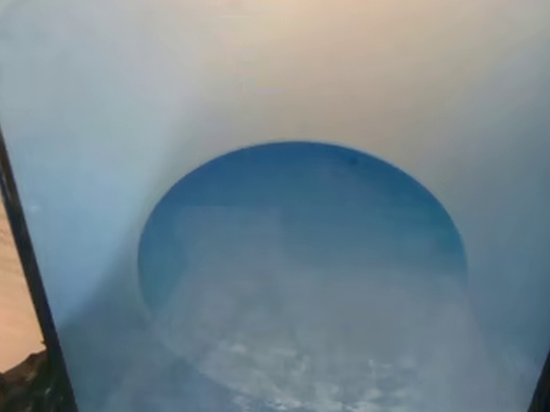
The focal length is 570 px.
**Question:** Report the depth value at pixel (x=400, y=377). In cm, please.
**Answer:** 8.2 cm.

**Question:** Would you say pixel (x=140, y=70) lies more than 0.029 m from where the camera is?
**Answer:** Yes.

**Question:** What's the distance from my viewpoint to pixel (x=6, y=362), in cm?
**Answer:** 20.8 cm.

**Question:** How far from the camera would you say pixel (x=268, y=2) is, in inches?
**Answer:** 2.3 in.

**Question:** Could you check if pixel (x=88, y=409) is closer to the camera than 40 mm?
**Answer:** No.

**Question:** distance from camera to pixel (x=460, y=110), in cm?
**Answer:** 6.1 cm.

